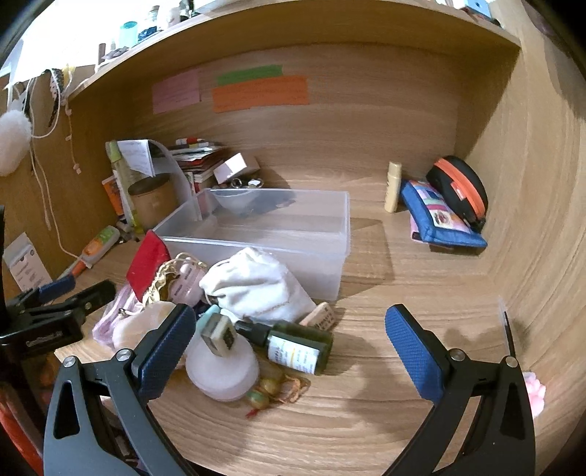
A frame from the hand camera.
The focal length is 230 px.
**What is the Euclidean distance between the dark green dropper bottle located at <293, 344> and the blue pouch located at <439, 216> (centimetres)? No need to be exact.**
28 centimetres

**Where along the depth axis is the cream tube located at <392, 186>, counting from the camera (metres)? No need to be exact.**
0.39 metres

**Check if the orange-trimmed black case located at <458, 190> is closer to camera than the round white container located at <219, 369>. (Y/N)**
N

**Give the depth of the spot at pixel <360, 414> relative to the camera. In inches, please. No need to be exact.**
6 inches

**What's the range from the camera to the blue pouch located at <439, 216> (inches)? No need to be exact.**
11 inches

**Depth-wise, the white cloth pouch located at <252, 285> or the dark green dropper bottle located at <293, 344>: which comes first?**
the dark green dropper bottle

